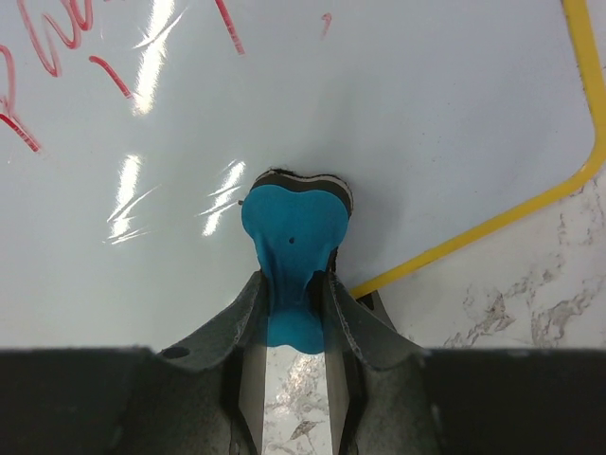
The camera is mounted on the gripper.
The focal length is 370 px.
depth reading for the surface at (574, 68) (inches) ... 6.3
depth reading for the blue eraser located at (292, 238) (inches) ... 5.1
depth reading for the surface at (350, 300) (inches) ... 4.4
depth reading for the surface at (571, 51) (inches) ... 6.3
